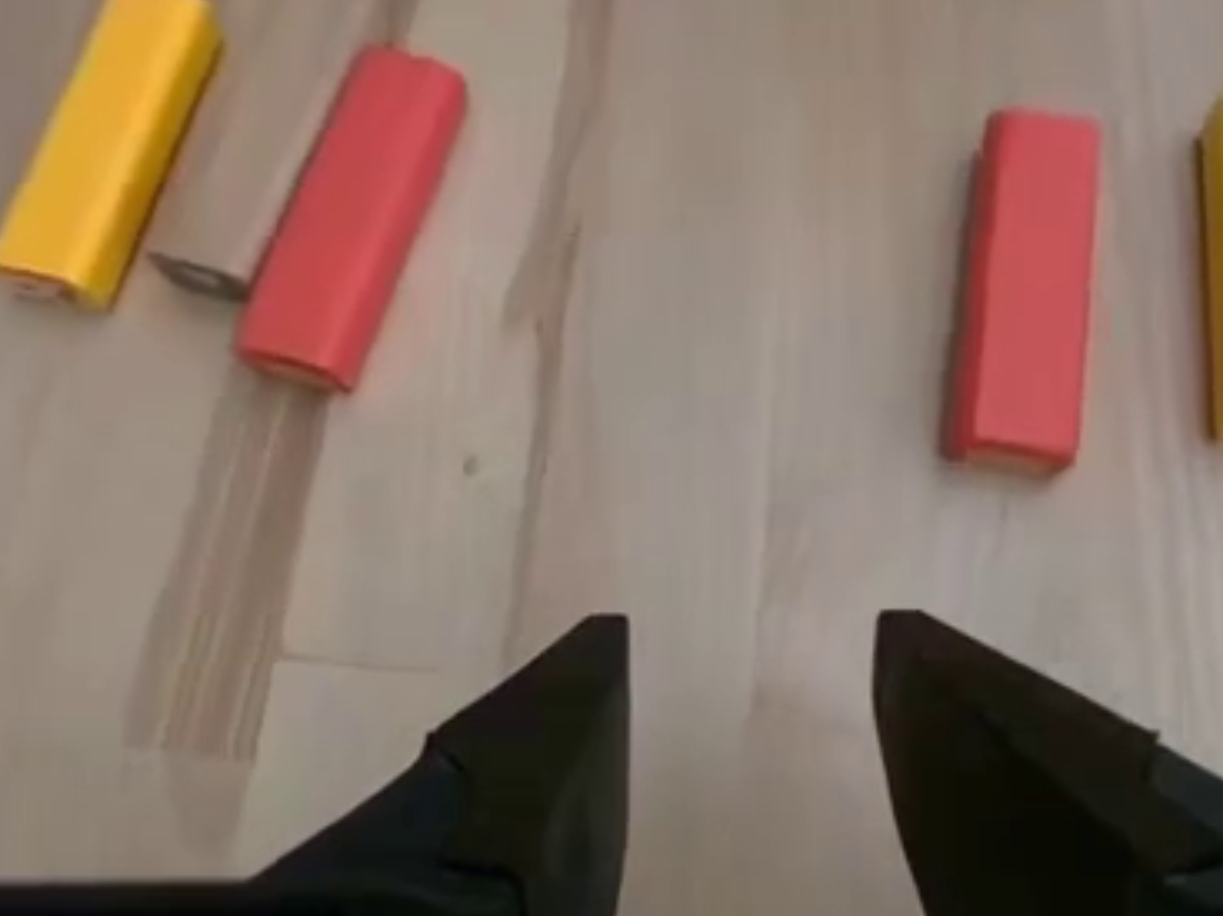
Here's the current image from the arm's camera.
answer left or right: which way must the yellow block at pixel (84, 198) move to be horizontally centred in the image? Right.
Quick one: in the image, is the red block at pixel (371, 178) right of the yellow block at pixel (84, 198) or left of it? Right.
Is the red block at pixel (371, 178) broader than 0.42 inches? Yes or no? Yes.
